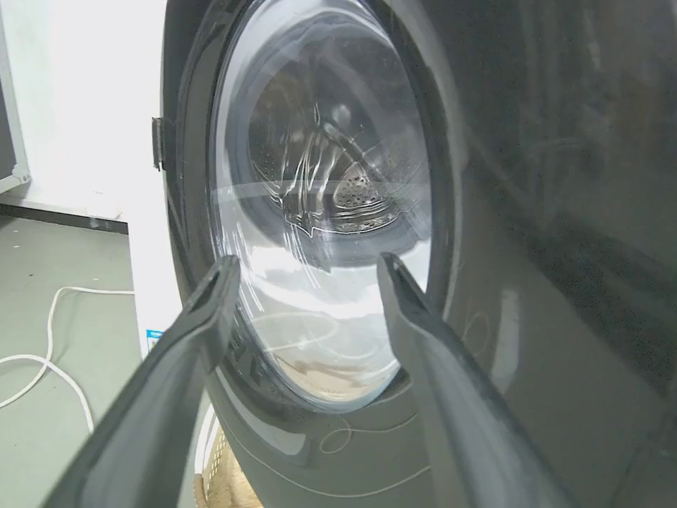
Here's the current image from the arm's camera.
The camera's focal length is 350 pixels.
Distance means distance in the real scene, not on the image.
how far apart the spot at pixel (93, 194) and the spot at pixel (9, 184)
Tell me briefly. The distance is about 225 mm.
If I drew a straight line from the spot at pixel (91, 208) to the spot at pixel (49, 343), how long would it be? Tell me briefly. Just about 512 mm.
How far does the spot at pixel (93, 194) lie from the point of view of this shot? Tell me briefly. Close to 997 mm.
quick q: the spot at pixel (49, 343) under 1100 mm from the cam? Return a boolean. true
